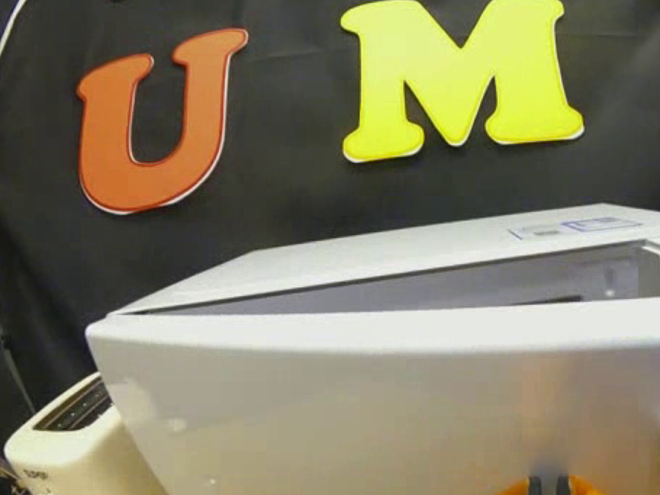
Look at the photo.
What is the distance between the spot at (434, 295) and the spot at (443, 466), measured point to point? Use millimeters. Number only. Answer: 105
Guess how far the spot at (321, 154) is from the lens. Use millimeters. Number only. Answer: 618
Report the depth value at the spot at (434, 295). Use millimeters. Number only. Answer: 218
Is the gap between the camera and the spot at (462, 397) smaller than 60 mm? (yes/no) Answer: no
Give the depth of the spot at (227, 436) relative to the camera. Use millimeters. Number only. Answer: 170
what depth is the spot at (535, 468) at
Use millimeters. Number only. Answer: 115
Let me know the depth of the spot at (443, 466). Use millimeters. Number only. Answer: 129
